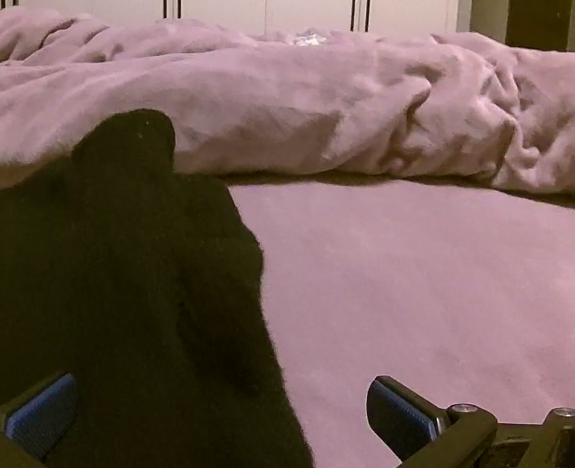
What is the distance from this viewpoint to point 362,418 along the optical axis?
0.655 feet

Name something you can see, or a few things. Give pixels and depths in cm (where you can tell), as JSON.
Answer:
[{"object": "duvet", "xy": [278, 111], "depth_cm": 42.4}, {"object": "garment", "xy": [40, 298]}, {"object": "sheet", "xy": [496, 298], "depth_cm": 29.1}]

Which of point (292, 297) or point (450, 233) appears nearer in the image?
point (292, 297)

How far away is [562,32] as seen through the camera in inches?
98.65

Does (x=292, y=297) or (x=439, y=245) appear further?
(x=439, y=245)

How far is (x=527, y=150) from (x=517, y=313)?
26.3 cm

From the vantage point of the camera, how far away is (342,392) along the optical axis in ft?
0.70

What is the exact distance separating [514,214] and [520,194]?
0.07 meters

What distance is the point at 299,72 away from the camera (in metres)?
0.45

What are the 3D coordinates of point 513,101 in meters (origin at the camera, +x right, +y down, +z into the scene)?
(0.268, -0.157, 0.487)

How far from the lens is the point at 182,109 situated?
40.7 cm

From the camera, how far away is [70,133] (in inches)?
14.93

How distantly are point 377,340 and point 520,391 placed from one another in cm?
8.6

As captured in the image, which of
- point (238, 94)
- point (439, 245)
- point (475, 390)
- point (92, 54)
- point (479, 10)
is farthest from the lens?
point (479, 10)

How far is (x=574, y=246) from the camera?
1.206 feet

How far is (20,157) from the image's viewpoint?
0.36m

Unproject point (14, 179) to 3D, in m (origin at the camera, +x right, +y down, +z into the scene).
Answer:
(-0.245, -0.054, 0.370)

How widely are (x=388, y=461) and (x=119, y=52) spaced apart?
0.74 m
